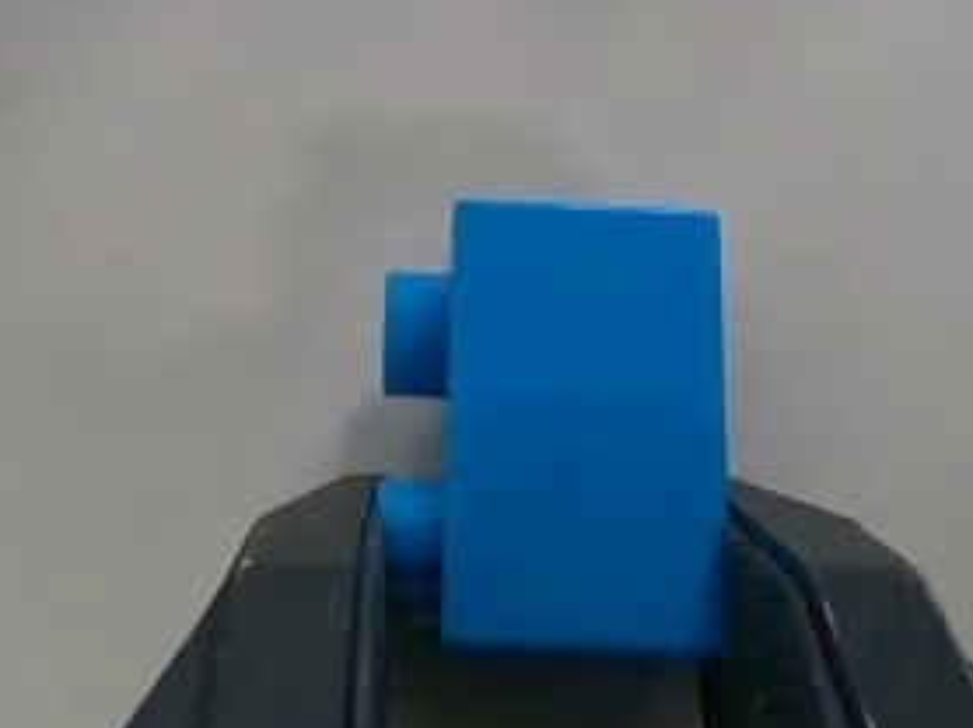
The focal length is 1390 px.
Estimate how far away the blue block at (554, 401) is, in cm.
9.0
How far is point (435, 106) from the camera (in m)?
0.124
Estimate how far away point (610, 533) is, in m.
0.087
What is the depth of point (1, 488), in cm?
11.2
